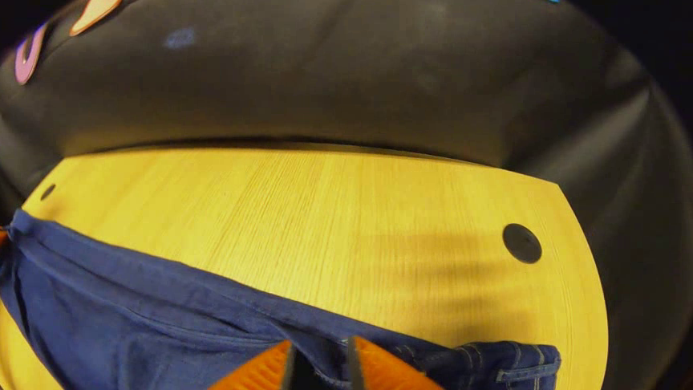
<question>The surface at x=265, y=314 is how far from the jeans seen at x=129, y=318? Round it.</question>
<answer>~5in</answer>
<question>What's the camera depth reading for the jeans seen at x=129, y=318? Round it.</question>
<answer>~5in</answer>
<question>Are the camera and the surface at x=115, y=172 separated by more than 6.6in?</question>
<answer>yes</answer>
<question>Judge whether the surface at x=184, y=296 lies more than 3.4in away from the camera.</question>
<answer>yes</answer>
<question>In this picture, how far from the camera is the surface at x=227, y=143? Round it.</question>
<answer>~13in</answer>
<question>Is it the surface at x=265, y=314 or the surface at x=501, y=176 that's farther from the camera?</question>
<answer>the surface at x=501, y=176</answer>
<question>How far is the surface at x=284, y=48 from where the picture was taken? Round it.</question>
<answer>~9in</answer>
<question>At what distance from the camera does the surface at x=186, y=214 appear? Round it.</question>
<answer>~9in</answer>
